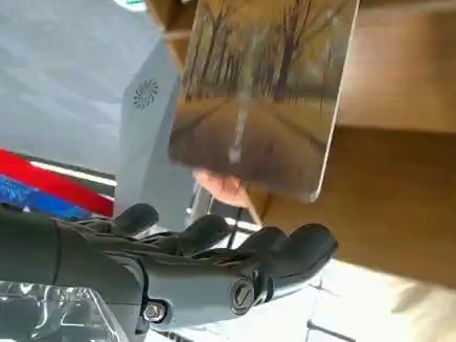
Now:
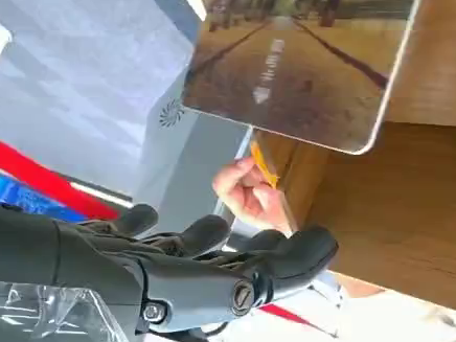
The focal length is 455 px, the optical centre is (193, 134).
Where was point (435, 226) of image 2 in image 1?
[363, 213]
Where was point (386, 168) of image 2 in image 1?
[327, 169]
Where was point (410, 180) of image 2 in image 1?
[344, 178]
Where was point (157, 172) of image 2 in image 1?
[136, 153]
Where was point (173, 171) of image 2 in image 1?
[151, 151]
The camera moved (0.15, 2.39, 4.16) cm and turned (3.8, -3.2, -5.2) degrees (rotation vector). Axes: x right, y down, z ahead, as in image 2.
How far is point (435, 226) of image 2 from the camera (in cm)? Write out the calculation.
Same point in image 1: (363, 213)
Lens distortion: small
Without the rotation = (363, 213) rotated by (-3.8, 3.2, 5.2) degrees = (386, 264)
Parallax in x = 386 - 435 = -49 px
Pixels from centre = 386 - 193 = 193 px
Depth = (focal length * move right - pixels from centre * move ahead) / parallax = (455 * 0.15 - 193 * 4.16) / (-49) = (68.25 - 802.88) / (-49) = -734.63 / (-49) = 15.0 cm
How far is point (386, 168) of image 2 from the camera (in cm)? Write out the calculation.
Same point in image 1: (327, 169)
Lens distortion: small
Without the rotation = (327, 169) rotated by (-3.8, 3.2, 5.2) degrees = (351, 214)
Parallax in y = 214 - 168 = 46 px
Pixels from centre = 214 - 134 = 80 px
Depth = (focal length * move down - pixels from centre * move ahead) / parallax = (455 * 2.39 - 80 * 4.16) / 46 = (1087.45 - 332.8) / 46 = 754.65 / 46 = 16.4 cm
